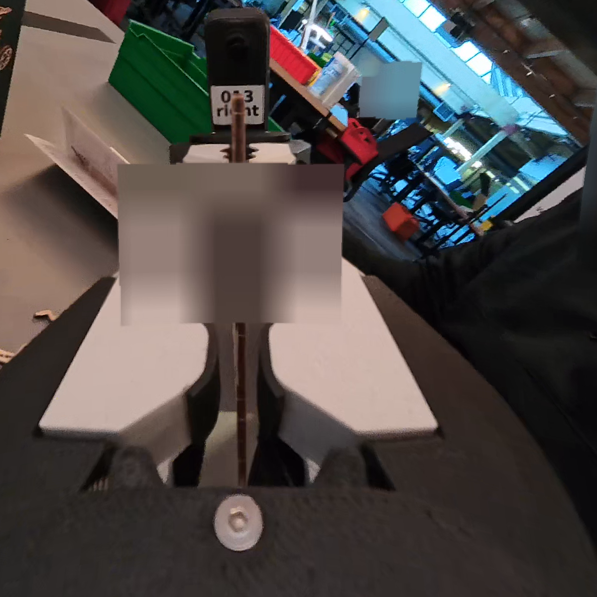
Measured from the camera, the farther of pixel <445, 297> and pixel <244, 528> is pixel <445, 297>.
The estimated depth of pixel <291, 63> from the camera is 71.3 in.
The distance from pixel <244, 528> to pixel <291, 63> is 82.9 in.
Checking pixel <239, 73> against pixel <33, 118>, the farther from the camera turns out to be pixel <33, 118>.
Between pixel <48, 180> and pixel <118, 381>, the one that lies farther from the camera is pixel <48, 180>.
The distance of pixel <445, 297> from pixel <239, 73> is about 12.1 in.
